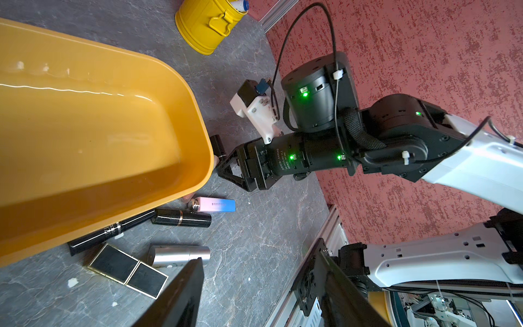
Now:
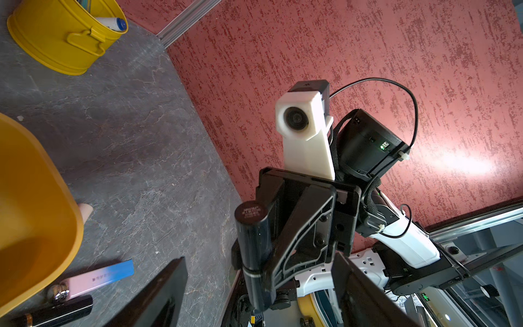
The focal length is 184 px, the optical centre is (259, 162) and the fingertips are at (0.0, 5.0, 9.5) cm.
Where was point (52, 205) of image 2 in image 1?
[197, 141]
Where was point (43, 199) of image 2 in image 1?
[193, 136]
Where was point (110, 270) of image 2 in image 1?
[221, 201]
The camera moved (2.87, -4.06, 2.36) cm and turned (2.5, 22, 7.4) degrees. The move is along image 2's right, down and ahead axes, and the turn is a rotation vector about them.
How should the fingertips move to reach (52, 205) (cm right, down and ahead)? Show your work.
Same point in image 1: (197, 141)
Lens distortion: small
Corrected for the turn = (197, 141) rotated by (-2.5, -22, -7.4) degrees = (99, 160)
Parallax in x = 99 - 52 = 47 px
Pixels from centre = 99 - 259 = -160 px
Depth = (focal length · move right - pixels from centre · move ahead) / parallax = (184 · 2.87 - (-160) · 2.36) / 47 = (528.08 - (-377.6)) / 47 = 905.68 / 47 = 19.3 cm
Right of the camera ≈ -21.8 cm
Down from the camera ≈ 4.2 cm
Offset = (right, down, depth) - fingertips = (-21.8, 4.2, 19.3) - (0.0, 5.0, 9.5) = (-21.8, -0.8, 9.8) cm
Between the fingers? no
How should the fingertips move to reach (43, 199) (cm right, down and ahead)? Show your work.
Same point in image 1: (193, 136)
Lens distortion: small
Corrected for the turn = (193, 136) rotated by (-2.5, -22, -7.4) degrees = (92, 155)
Parallax in x = 92 - 43 = 49 px
Pixels from centre = 92 - 259 = -167 px
Depth = (focal length · move right - pixels from centre · move ahead) / parallax = (184 · 2.87 - (-167) · 2.36) / 49 = (528.08 - (-394.12)) / 49 = 922.2 / 49 = 18.8 cm
Right of the camera ≈ -22.1 cm
Down from the camera ≈ 3.5 cm
Offset = (right, down, depth) - fingertips = (-22.1, 3.5, 18.8) - (0.0, 5.0, 9.5) = (-22.1, -1.5, 9.3) cm
Between the fingers? no
